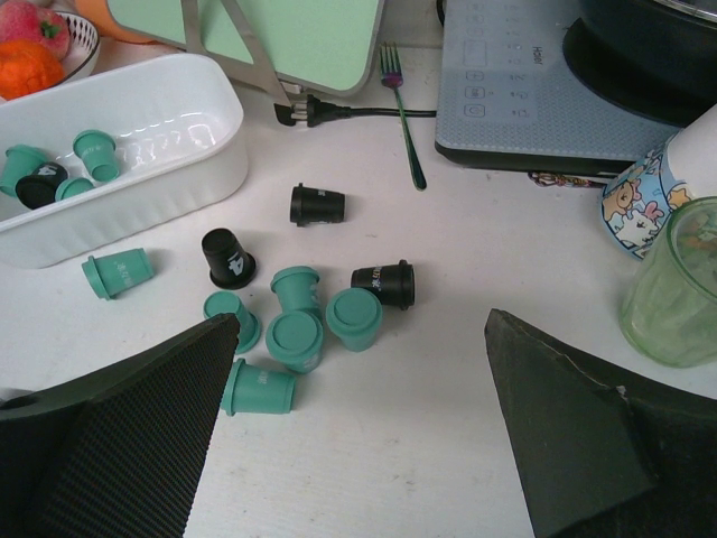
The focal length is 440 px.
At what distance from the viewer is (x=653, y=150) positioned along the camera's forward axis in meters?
0.308

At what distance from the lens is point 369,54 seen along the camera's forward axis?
0.373m

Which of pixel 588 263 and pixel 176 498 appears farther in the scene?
pixel 588 263

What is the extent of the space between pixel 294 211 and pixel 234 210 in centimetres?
7.1

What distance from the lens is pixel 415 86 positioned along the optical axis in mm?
478

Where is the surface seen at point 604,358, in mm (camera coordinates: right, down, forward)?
(167, 59, 300)

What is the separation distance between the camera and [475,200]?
1.257ft

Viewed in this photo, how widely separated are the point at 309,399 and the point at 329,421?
0.067 feet

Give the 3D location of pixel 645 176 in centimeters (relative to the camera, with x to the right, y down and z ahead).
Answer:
(19.4, -6.5, 29.8)

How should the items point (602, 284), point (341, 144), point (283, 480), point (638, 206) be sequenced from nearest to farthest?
point (283, 480), point (638, 206), point (602, 284), point (341, 144)

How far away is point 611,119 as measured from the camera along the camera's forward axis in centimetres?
36.2

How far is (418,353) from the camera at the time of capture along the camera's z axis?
12.13 inches

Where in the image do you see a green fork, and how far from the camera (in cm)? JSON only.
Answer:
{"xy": [401, 112], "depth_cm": 44.8}

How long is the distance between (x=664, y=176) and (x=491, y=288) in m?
0.134

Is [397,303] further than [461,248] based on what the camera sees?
No

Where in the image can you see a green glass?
(678, 286)

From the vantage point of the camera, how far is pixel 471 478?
0.262 metres

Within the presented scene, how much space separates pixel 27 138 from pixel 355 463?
16.68 inches

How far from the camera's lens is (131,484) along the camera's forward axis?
0.281 ft
